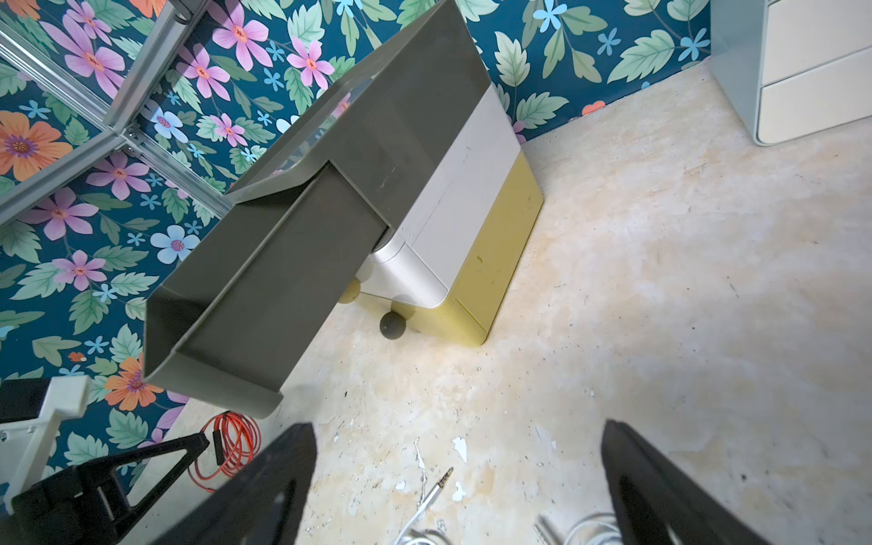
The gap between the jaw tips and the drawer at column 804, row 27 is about 33 centimetres.
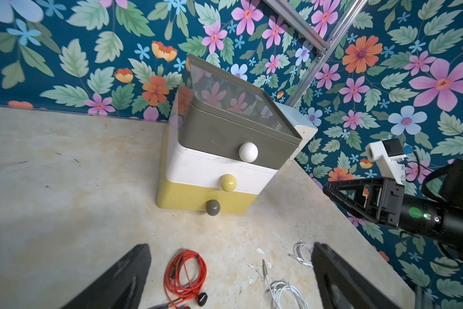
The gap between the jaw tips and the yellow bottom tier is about 24 centimetres.
